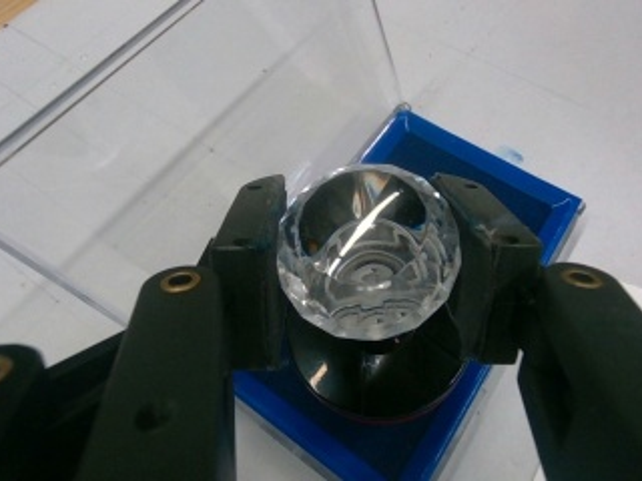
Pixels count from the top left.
### What's the distance to the surface at x=83, y=319 from the camera position? (in cm) Leave out the unit.
17.2

### What distance is the surface at x=606, y=123 from the camera at? (in cm) Leave out the unit.
20.0

### distance from camera to the surface at x=75, y=163? (in cm) Leave out the unit.
20.5

